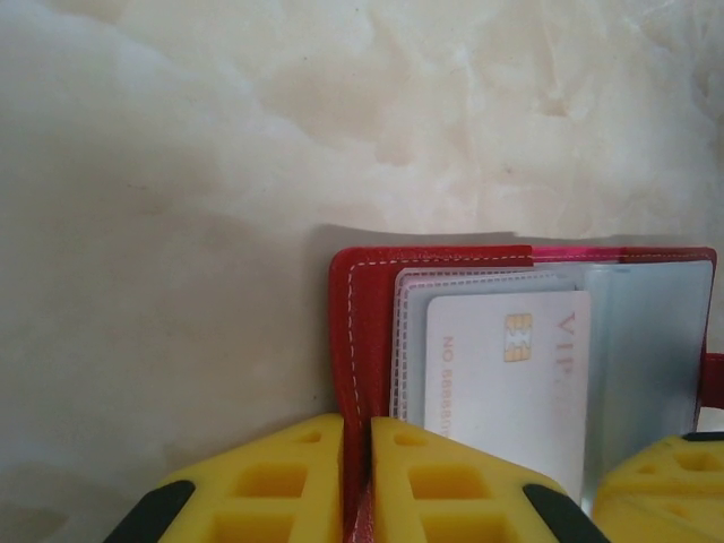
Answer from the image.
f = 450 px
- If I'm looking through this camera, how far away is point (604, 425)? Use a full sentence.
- The z-distance from the camera to point (604, 425) is 5.0 inches.
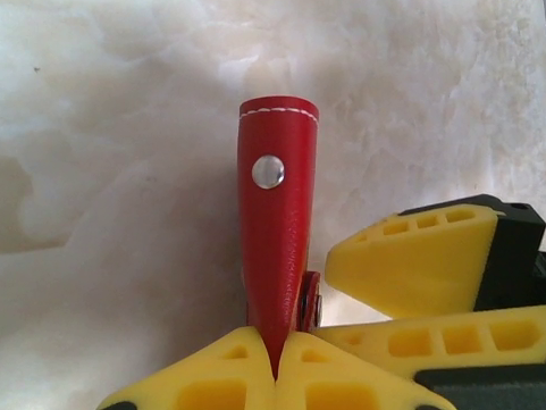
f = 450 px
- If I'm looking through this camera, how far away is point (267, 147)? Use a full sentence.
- The z-distance from the camera to point (267, 147) is 3.5 inches.
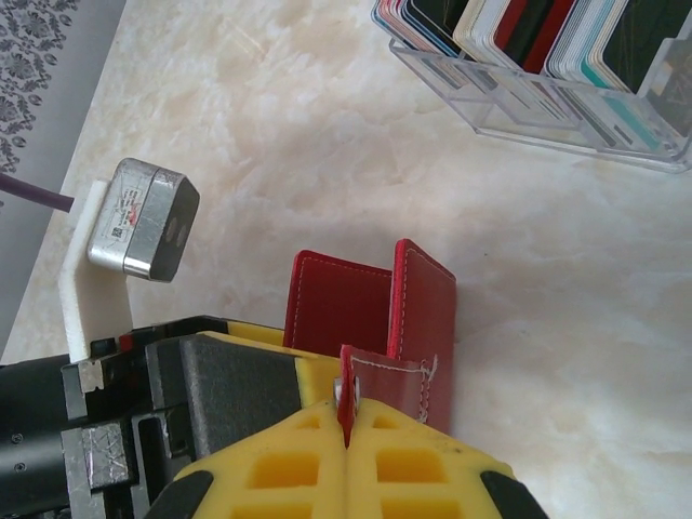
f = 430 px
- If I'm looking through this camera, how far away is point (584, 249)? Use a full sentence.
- The z-distance from the camera to point (584, 249) is 7.1 inches.
